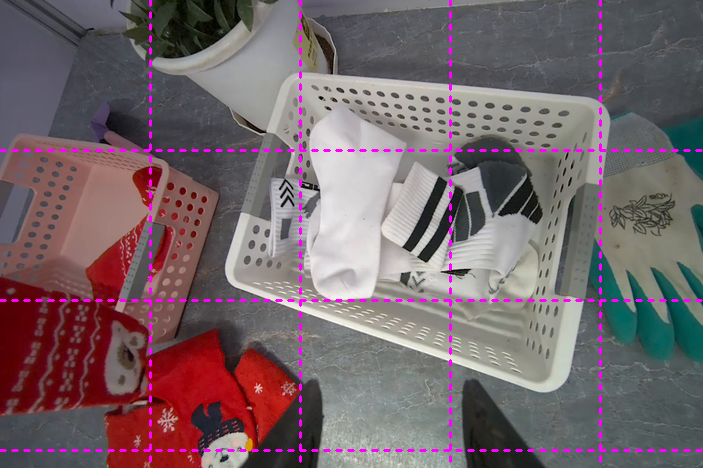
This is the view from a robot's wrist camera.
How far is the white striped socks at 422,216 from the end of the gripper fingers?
0.164 m
